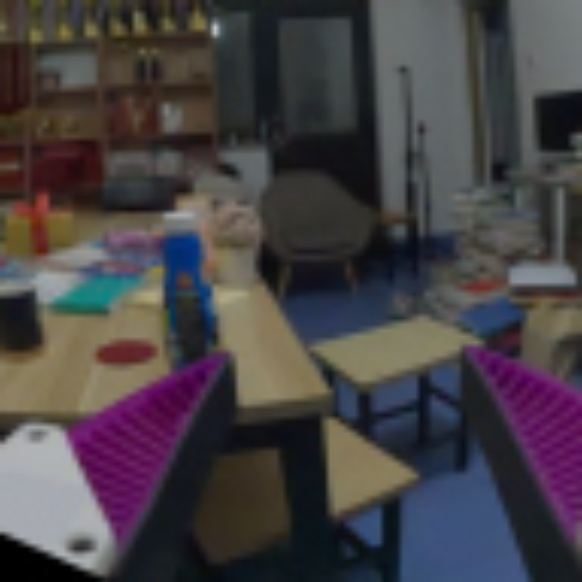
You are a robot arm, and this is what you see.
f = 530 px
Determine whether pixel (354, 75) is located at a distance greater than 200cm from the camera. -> Yes
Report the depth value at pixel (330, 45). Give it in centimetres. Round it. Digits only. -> 388
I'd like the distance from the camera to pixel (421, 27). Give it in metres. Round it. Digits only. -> 3.92
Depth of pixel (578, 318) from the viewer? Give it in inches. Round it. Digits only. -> 73
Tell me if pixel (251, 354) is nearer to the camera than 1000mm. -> Yes
